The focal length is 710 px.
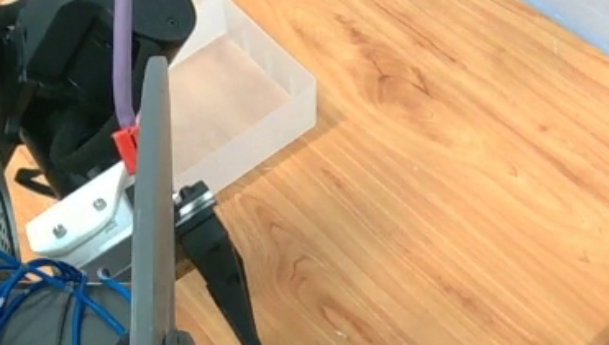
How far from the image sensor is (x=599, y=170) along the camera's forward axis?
626mm

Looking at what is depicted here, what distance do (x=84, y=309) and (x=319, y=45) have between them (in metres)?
0.58

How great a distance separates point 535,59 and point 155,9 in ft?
1.46

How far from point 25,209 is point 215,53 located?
0.787ft

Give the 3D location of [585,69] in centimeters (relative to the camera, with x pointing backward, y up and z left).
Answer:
(-68.2, 8.7, -24.2)

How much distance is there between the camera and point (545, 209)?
1.993 ft

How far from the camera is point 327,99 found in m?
0.68

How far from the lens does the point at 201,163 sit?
0.58 metres

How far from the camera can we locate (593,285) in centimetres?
57.1

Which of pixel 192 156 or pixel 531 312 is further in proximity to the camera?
pixel 192 156

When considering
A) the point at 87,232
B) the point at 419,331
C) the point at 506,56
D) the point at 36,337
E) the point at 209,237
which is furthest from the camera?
the point at 506,56

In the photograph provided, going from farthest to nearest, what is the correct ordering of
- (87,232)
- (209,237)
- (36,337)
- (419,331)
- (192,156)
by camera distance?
(192,156)
(419,331)
(209,237)
(87,232)
(36,337)

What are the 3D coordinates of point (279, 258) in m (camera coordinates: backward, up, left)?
(-0.589, -0.072, 0.022)

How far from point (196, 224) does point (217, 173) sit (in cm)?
26.9

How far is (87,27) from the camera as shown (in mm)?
319

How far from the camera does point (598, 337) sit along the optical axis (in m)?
0.55

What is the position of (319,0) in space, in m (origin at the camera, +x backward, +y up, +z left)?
(-0.742, 0.170, -0.011)

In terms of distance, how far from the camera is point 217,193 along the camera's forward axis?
0.63 metres

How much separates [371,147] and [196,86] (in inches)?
7.03

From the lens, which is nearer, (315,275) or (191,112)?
(315,275)

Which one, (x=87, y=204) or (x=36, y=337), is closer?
(x=36, y=337)

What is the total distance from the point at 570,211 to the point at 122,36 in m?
0.42

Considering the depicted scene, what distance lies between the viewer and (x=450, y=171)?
0.63 m
